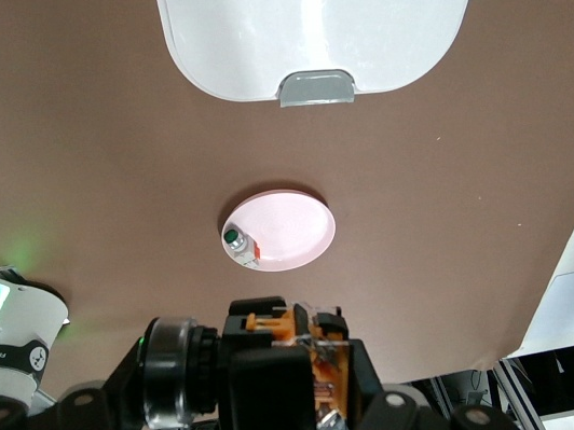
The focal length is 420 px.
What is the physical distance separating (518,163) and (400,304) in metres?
0.39

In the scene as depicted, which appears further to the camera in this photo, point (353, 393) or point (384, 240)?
point (384, 240)

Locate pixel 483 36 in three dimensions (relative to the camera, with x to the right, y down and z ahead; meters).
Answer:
(0.237, -0.216, 0.505)

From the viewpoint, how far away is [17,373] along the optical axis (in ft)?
2.07

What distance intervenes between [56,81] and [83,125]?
6.1cm

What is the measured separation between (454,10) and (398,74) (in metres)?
0.06

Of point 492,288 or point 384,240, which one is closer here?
point 384,240

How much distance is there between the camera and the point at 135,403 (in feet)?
0.42

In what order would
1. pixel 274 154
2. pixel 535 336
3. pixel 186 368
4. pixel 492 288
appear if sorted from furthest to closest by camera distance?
pixel 535 336 → pixel 492 288 → pixel 274 154 → pixel 186 368

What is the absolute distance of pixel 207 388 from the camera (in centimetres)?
13.0

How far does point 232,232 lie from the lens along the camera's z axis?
667 millimetres

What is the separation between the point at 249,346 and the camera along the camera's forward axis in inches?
5.34

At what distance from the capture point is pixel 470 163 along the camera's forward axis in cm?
64.9

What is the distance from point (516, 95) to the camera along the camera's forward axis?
572 millimetres

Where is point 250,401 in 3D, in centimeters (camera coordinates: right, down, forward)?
(-1.1, 5.4, 12.1)

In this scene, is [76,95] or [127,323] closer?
[76,95]

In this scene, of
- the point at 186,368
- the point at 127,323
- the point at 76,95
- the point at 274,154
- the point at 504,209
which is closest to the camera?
the point at 186,368

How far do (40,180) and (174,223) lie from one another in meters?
0.19

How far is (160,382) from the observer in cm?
12.7

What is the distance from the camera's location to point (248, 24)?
0.31 metres

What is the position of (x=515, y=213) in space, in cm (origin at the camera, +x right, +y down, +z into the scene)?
(40.4, -0.2, 74.7)

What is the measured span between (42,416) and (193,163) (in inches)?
19.16

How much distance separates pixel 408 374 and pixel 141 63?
41.74 inches
